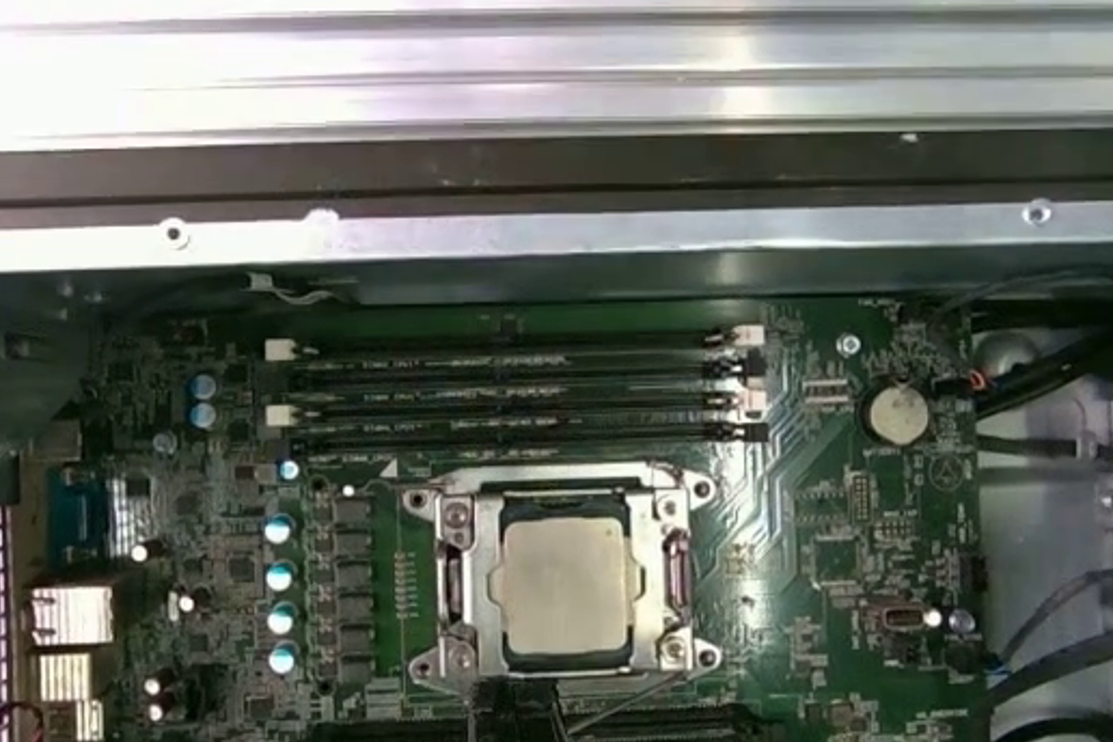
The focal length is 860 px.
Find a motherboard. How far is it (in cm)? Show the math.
Pixel: (331, 514)
Edge pixels: (30, 592), (983, 573)
Span in the image = √((983 - 30)² + (592 - 573)²) = 953 px
Physical span ≈ 30.1 cm
Depth = focal length · physical span / span in the image = 860 · 30.1 / 953 = 27.2 cm
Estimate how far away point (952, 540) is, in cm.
28.7
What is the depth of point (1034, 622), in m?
0.301
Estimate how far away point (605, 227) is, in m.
0.135
